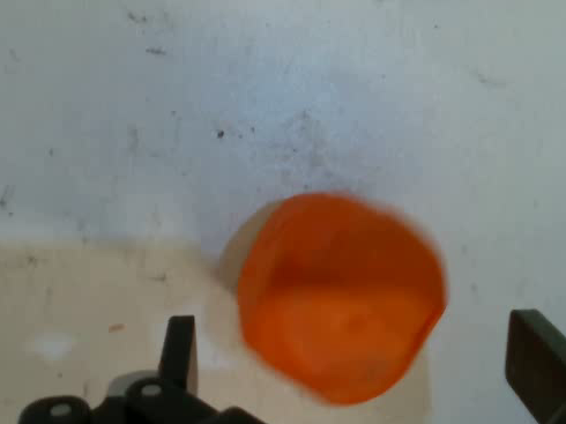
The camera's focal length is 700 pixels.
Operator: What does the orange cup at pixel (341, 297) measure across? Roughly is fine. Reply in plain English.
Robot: A gripper closing on the orange cup at pixel (341, 297) needs an opening of about 0.07 metres.
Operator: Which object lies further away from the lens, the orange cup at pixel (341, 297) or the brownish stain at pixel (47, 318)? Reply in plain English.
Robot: When the orange cup at pixel (341, 297) and the brownish stain at pixel (47, 318) are compared by camera distance, the farther is the brownish stain.
